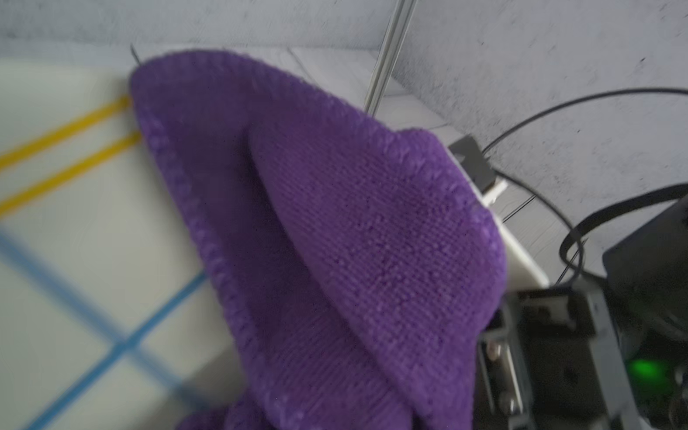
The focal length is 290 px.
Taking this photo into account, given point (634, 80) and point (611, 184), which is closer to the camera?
point (634, 80)

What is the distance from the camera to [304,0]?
53.6 cm

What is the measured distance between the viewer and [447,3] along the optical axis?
1.997 feet

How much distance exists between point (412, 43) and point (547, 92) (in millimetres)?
319

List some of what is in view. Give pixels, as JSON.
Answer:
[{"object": "plate", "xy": [58, 270]}, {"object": "cloth", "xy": [329, 247]}]

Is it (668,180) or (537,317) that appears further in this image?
(668,180)

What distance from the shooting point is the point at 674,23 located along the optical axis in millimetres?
393

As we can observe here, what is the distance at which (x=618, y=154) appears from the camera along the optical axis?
0.493 meters

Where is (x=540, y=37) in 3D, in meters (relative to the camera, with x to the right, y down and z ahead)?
(0.361, -0.303, 0.516)

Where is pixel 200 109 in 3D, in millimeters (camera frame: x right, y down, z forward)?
(-30, -21, 66)

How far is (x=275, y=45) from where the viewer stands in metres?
0.571

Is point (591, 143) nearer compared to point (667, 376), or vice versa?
point (667, 376)

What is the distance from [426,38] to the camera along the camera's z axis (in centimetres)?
66.7

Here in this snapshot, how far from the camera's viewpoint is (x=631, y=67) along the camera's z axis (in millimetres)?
443

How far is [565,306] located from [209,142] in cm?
14.6

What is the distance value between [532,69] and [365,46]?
36.6cm

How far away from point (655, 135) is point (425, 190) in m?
0.646

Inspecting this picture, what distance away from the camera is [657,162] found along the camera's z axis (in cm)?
45.8
